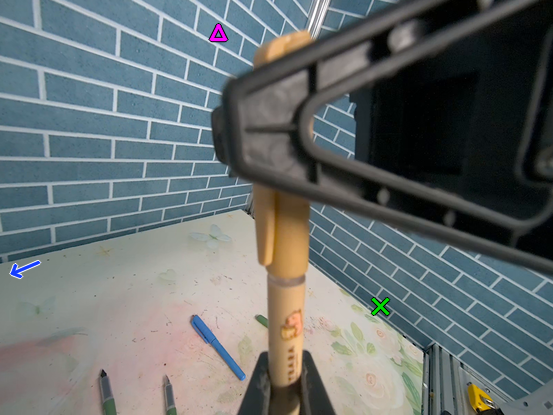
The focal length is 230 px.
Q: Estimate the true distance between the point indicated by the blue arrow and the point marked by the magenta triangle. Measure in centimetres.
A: approx. 53.4 cm
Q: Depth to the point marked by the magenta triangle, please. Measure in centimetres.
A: approx. 48.8 cm
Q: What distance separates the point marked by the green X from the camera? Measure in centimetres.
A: approx. 68.5 cm
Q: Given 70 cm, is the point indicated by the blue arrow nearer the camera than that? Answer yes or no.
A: yes
